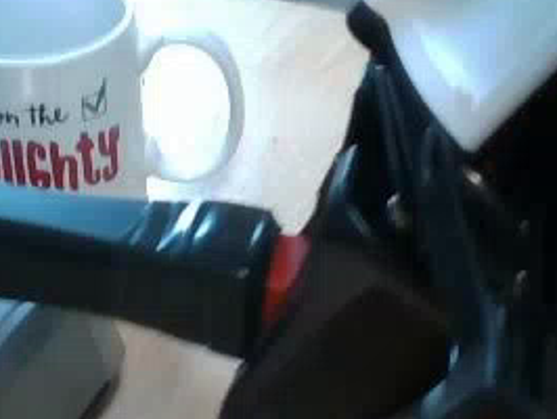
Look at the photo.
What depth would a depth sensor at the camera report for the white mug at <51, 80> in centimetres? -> Around 48.0 centimetres.
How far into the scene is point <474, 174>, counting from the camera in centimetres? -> Around 20.5 centimetres.
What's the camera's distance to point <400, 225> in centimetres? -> Around 21.8 centimetres.
